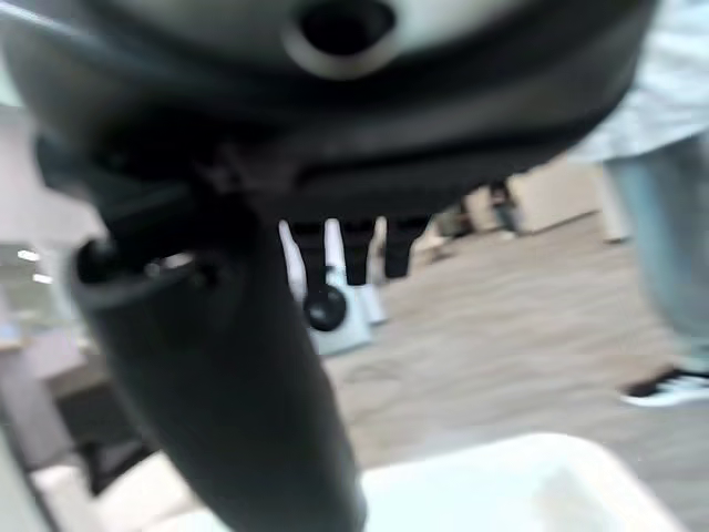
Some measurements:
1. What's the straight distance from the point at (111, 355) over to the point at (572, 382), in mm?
~1262 mm
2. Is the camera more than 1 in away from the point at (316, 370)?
yep
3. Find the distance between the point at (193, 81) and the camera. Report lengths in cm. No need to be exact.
~4 cm
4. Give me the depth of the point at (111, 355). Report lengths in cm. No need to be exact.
~5 cm
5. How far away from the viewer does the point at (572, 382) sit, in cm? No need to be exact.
~104 cm
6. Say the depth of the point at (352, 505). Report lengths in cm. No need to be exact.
~9 cm
